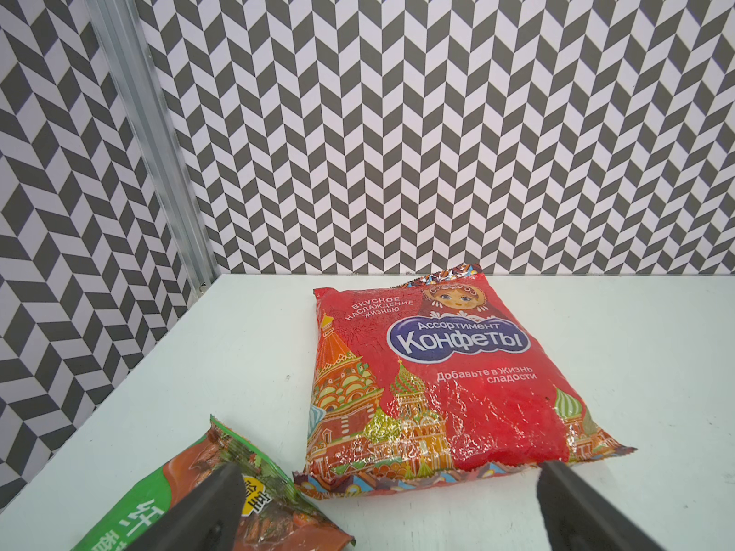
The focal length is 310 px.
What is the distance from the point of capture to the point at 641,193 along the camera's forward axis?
0.417 meters

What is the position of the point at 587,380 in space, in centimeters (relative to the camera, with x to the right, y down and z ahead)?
(20.5, 9.2, 27.9)

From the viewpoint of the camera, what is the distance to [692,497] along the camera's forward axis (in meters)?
0.193

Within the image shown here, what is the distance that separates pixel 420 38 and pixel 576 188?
267 millimetres

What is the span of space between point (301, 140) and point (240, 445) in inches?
13.34

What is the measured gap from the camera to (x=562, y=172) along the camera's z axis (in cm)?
41.0

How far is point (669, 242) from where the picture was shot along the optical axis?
44.2 cm

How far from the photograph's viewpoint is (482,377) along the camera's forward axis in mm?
218

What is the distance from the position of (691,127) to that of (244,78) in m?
0.545

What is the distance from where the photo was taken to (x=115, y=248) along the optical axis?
349mm

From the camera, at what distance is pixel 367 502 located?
19.7cm

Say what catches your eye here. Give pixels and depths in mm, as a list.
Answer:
- red candy bag [433,382]: 214 mm
- green snack bag [183,474]: 175 mm

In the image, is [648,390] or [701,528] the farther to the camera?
[648,390]

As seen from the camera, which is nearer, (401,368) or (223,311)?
(401,368)

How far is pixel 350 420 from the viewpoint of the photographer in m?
0.197

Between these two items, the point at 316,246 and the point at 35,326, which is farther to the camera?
the point at 316,246

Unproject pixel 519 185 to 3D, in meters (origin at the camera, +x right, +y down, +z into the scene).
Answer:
(0.206, -0.112, 0.420)

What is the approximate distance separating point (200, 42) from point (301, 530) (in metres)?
0.450
